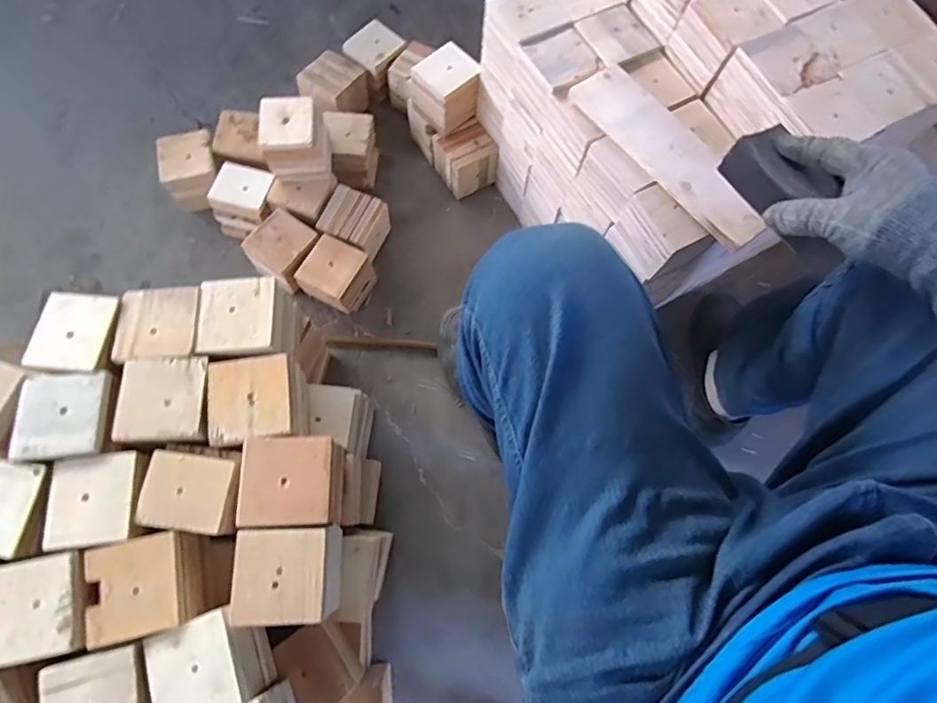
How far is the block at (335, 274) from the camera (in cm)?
88.2
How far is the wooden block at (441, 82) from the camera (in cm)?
90.1
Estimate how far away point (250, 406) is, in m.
0.581
